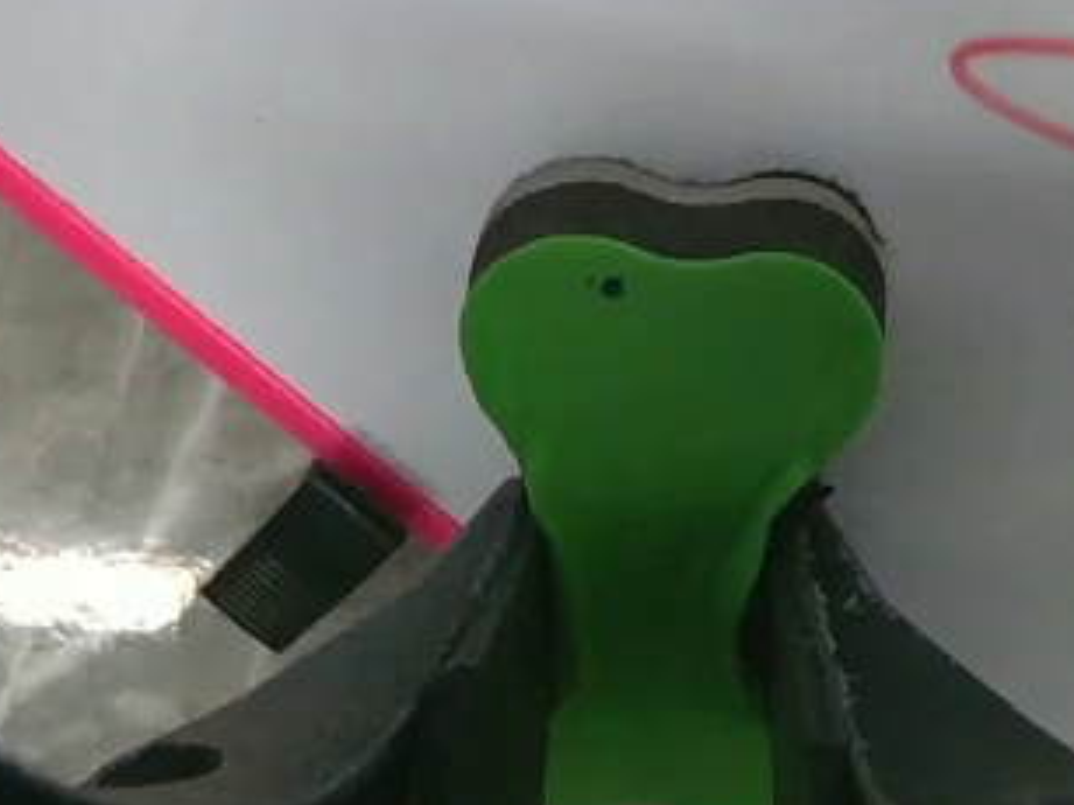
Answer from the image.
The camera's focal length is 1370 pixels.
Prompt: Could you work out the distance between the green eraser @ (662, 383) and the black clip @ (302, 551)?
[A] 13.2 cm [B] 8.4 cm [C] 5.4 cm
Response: [B]

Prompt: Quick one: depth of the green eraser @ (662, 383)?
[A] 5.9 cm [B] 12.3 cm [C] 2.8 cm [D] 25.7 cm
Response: [B]

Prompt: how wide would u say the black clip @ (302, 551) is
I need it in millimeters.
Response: 15 mm

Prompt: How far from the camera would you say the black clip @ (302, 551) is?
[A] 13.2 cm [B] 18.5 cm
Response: [B]

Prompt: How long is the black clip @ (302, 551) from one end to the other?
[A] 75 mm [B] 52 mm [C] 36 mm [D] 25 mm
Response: [D]

